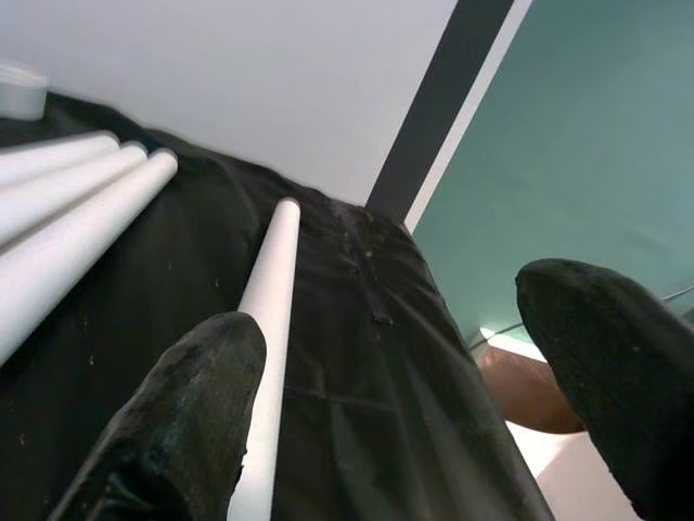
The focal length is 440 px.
The depth gap between the spot at pixel x=69, y=177 and the farther spot at pixel x=527, y=163 is 55.1 centimetres.
Between the spot at pixel x=69, y=177 and the spot at pixel x=527, y=163, the distance is 75.7 centimetres.
In this image, the spot at pixel x=424, y=168 is behind the spot at pixel x=23, y=212 by roughly 54.5 centimetres.
Seen from the camera, the spot at pixel x=185, y=379 lies at a depth of 6.9 centimetres.
Between the spot at pixel x=642, y=297 and the spot at pixel x=436, y=198, the one that lies farther from the camera is the spot at pixel x=436, y=198.
Taking depth into account, the spot at pixel x=642, y=297 and the spot at pixel x=23, y=212 are 25.8 centimetres apart.
